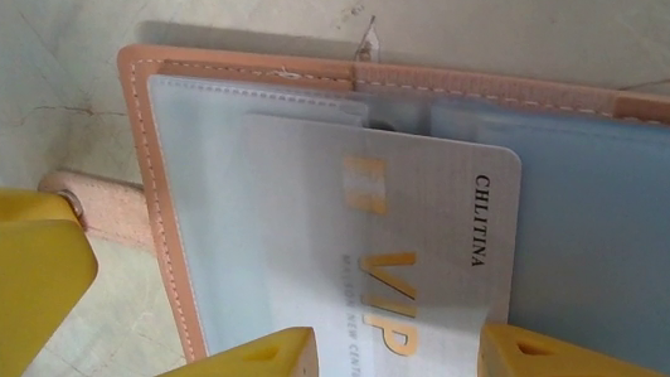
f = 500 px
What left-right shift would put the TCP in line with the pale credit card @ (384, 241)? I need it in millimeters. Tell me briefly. I'd say 2 mm left.
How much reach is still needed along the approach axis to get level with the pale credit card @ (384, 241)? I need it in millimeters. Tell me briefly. Estimated 10 mm.
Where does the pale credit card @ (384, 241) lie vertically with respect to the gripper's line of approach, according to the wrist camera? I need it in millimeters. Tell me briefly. Looks like 18 mm up.
